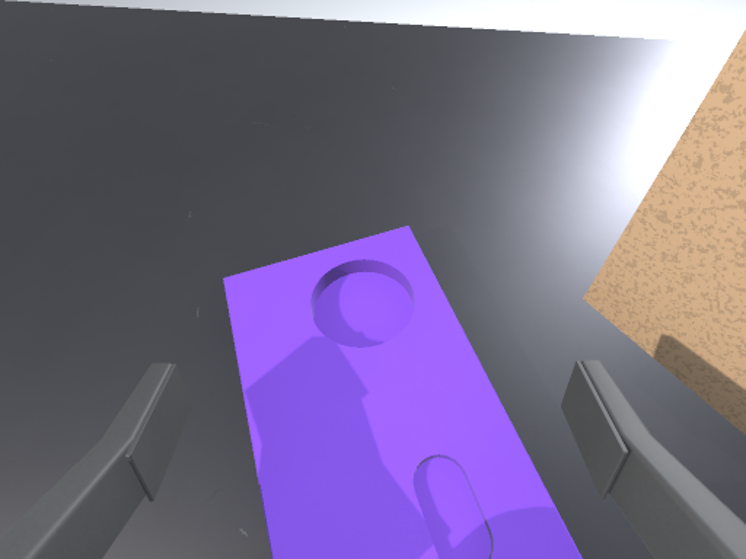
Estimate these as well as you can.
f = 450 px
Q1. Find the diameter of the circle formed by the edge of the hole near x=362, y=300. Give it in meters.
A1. 0.039 m

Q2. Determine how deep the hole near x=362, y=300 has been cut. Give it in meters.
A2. 0.008 m

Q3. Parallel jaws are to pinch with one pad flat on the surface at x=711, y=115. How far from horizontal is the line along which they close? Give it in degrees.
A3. 0°

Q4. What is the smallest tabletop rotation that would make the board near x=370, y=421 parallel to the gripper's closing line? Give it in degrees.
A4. 72°

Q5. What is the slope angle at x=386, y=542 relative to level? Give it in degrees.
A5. 0°

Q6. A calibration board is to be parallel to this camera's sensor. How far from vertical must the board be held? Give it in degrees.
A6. 54°

